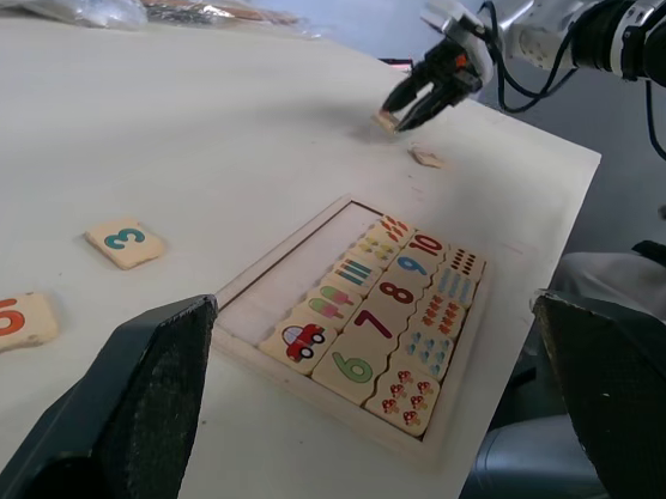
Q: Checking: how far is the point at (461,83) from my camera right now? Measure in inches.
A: approximately 19.8 in
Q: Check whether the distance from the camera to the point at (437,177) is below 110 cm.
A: yes
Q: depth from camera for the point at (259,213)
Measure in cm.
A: approximately 32.6 cm
